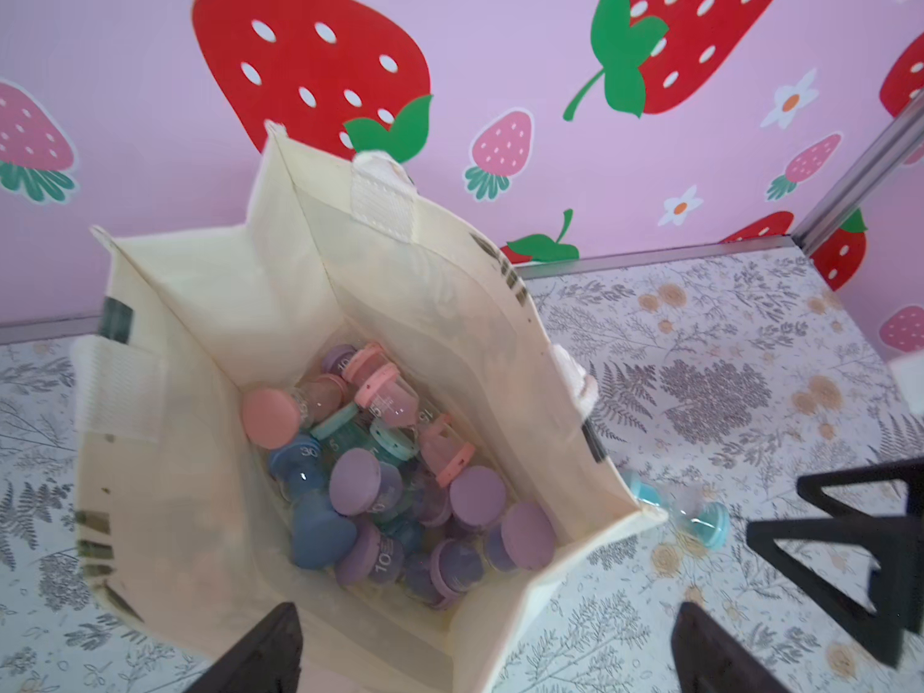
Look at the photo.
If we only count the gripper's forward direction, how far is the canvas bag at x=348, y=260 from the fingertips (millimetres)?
235 millimetres
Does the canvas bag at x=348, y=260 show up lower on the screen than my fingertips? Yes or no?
No
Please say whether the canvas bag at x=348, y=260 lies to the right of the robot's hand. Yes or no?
No
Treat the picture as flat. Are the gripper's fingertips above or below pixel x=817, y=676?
Above
